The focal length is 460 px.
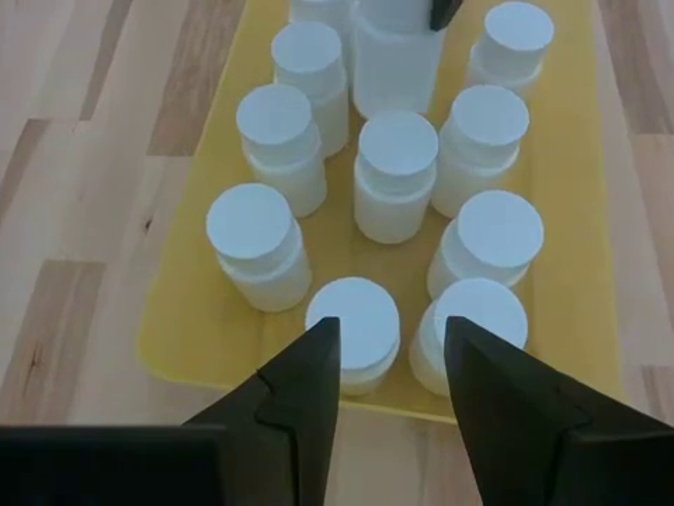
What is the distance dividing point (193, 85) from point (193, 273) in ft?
0.541

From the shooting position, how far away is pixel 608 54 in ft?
1.026

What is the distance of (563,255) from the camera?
249 mm

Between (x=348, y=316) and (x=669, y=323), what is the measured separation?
18.5 cm

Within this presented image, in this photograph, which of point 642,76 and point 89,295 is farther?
point 642,76

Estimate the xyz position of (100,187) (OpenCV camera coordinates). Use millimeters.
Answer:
(-146, -40, 286)

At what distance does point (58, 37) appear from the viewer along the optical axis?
13.33 inches

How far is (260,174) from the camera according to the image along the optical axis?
227 millimetres

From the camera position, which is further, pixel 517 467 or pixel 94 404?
pixel 94 404

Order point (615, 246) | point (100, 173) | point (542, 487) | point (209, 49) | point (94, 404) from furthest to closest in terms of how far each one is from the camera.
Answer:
point (209, 49)
point (100, 173)
point (615, 246)
point (94, 404)
point (542, 487)

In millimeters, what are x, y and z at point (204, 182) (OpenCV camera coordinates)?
(-63, -34, 220)

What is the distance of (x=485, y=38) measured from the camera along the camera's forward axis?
0.233 metres

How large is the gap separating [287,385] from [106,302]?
221 millimetres

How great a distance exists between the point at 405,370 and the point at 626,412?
0.175 m

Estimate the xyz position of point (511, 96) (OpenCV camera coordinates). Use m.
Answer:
(0.082, -0.073, 0.212)

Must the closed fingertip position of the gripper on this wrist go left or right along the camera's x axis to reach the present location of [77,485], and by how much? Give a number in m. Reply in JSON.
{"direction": "left", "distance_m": 0.034}

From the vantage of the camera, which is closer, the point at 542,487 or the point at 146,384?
the point at 542,487

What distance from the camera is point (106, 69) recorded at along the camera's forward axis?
324 mm

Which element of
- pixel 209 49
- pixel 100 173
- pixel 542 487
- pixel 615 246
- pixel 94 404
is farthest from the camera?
pixel 209 49

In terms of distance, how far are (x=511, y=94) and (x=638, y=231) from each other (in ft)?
0.398

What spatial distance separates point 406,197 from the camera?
0.215 metres

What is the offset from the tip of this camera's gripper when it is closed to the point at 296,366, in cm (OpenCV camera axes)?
(-2.0, 0.0, -3.1)

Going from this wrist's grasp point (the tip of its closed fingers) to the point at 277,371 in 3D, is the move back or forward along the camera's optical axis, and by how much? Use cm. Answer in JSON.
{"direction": "back", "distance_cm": 3.4}

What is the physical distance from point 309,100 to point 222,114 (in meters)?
0.045

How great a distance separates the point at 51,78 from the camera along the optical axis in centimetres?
32.3

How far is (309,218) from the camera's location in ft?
0.886

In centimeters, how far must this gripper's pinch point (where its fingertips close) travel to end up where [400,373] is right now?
13.1
